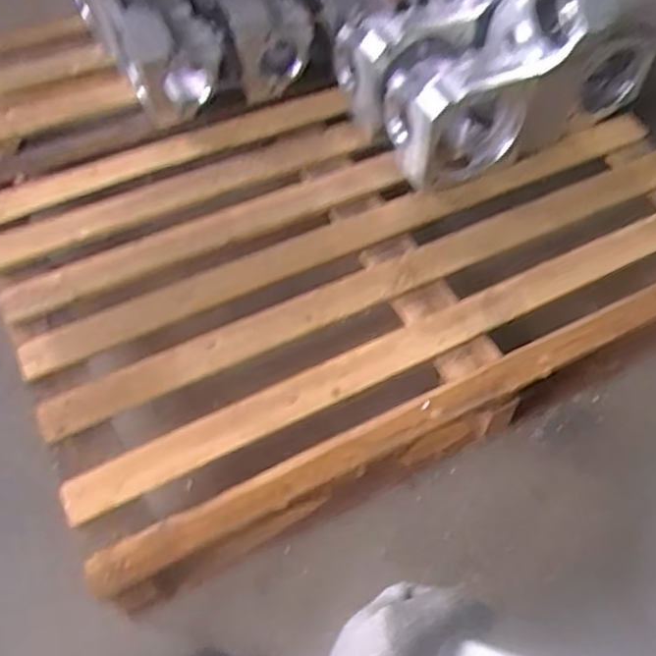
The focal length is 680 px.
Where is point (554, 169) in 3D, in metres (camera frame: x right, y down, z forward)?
(0.392, -0.275, 1.151)

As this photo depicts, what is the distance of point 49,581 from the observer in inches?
37.17

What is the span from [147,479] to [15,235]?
1.572 ft

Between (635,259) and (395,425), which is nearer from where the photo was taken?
(395,425)

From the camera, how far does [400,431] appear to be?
0.883 metres

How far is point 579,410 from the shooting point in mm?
1055

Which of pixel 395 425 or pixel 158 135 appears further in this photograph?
pixel 158 135

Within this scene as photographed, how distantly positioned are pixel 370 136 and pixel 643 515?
2.504ft

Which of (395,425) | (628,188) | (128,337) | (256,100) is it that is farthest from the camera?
(256,100)

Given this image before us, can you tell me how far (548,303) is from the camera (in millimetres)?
1003

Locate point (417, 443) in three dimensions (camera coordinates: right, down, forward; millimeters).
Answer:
(137, 175, 1012)

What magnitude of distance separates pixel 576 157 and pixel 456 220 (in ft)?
0.888

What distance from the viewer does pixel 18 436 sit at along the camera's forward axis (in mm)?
1048

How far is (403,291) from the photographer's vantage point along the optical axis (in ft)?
3.375

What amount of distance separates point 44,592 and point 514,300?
0.777 m

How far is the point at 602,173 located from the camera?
1.145 m

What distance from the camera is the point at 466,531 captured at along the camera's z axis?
969 mm

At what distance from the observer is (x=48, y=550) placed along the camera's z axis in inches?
37.91

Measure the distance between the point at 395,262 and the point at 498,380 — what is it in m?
0.251

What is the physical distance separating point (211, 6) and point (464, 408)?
2.723 ft

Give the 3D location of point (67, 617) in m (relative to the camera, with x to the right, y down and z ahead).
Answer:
(-0.346, 0.386, 0.921)

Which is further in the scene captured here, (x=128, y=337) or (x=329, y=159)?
(x=329, y=159)

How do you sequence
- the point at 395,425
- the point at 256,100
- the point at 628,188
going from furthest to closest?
the point at 256,100
the point at 628,188
the point at 395,425
